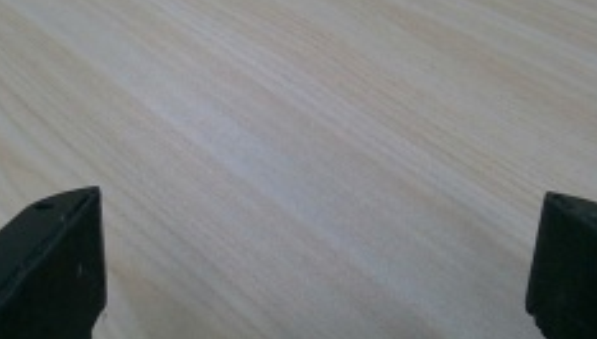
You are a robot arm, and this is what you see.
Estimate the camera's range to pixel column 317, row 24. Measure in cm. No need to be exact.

18

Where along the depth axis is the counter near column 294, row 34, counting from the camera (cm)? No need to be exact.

18

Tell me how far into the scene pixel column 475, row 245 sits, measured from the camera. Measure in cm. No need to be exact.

14

